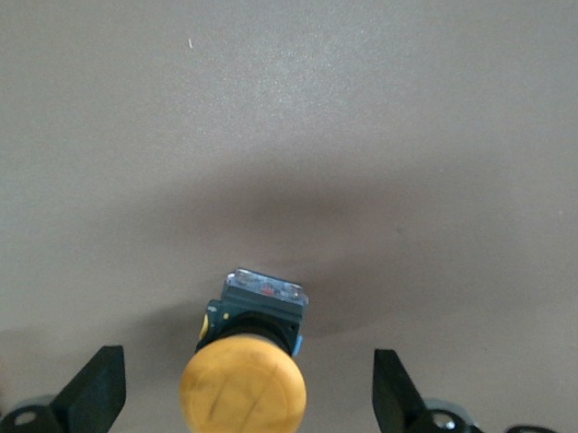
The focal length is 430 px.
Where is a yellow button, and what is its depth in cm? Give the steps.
Pixel: (242, 387)
Endpoints: (181, 396), (305, 396)
Apparent size = 305 - 181 = 124 px
Real size ≈ 3.8 cm
Distance = focal length · real size / apparent size = 430 · 3.8 / 124 = 13.2 cm
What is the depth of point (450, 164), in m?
0.190
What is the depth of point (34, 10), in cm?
18.5
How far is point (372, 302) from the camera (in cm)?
20.0
